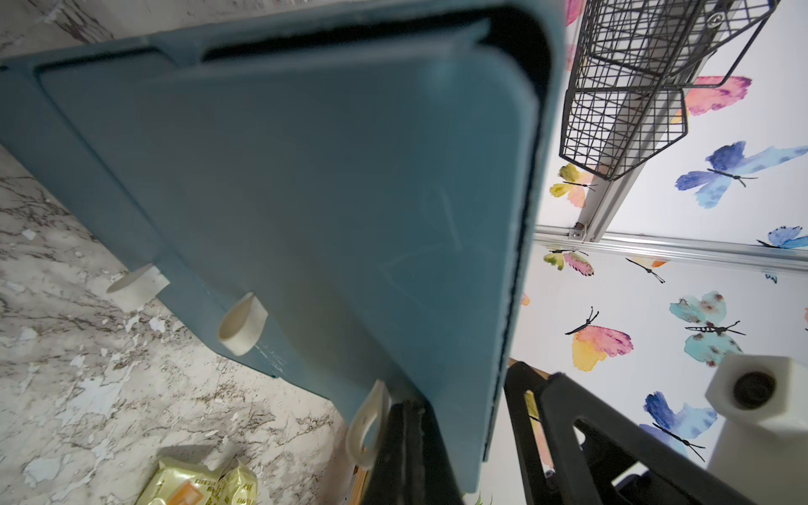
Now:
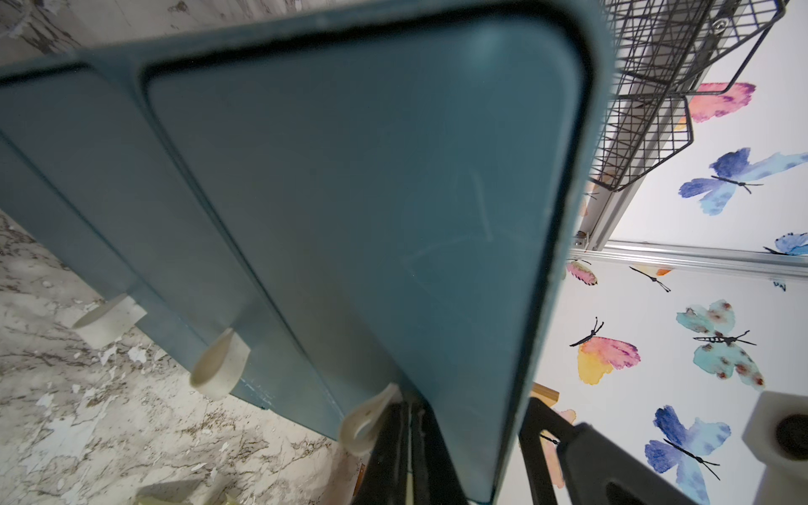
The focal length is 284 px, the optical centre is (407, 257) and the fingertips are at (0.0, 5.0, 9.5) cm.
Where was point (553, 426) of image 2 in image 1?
[533, 384]
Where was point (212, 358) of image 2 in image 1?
[236, 316]
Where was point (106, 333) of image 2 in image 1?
[135, 299]
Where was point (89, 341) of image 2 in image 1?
[120, 305]
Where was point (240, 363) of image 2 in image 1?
[259, 324]
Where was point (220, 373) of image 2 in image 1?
[242, 331]
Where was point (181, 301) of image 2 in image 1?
[205, 266]
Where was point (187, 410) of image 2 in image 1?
[201, 380]
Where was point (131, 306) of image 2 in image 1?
[156, 276]
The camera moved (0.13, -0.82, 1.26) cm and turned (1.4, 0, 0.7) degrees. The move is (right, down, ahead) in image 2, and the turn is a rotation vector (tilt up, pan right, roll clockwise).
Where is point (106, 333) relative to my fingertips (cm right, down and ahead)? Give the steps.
In image 1: (135, 299)
Lens distortion: small
Corrected for the turn = (135, 299) rotated by (-1.4, 0, -0.7) degrees = (134, 309)
Disparity in x = 134 - 106 = 28 px
Pixels from centre = 134 - 407 = -273 px
Depth = (focal length * move right - pixels from centre * move ahead) / disparity = (284 * 0.13 - (-273) * 1.26) / 28 = (36.92 - (-343.98)) / 28 = 380.9 / 28 = 13.6 cm
Right of the camera ≈ -14.5 cm
Down from the camera ≈ 3.4 cm
From the fingertips = (right, down, depth) - fingertips = (-14.5, 3.4, 13.6) - (0.0, 5.0, 9.5) = (-14.5, -1.6, 4.1) cm
Is that point where the fingertips would close? no
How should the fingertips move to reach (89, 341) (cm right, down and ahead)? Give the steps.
In image 1: (120, 305)
Lens distortion: small
Corrected for the turn = (120, 305) rotated by (-1.4, 0, -0.7) degrees = (119, 316)
Disparity in x = 119 - 89 = 30 px
Pixels from centre = 119 - 407 = -288 px
Depth = (focal length * move right - pixels from centre * move ahead) / disparity = (284 * 0.13 - (-288) * 1.26) / 30 = (36.92 - (-362.88)) / 30 = 399.8 / 30 = 13.3 cm
Right of the camera ≈ -15.0 cm
Down from the camera ≈ 3.7 cm
From the fingertips = (right, down, depth) - fingertips = (-15.0, 3.7, 13.3) - (0.0, 5.0, 9.5) = (-15.0, -1.3, 3.8) cm
Is that point where the fingertips would close? no
